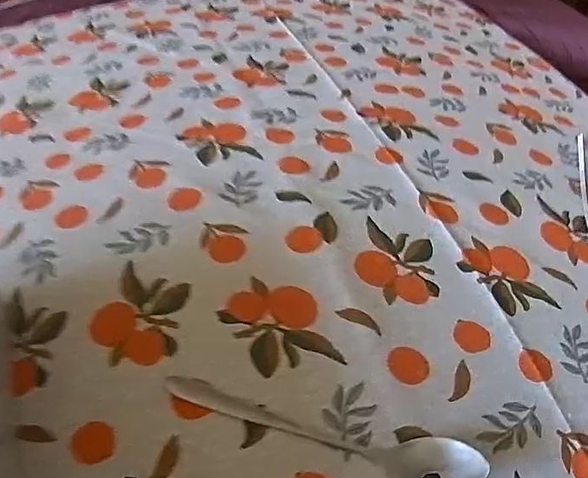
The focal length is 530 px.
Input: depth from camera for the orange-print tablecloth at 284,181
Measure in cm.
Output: 33.8cm.
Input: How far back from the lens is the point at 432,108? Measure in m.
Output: 0.430m.
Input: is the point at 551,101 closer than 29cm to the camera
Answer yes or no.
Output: No.
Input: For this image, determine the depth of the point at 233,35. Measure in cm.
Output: 51.6cm.
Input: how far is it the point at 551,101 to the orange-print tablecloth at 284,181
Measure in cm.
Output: 32.2cm.
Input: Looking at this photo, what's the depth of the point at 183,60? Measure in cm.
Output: 46.9cm.
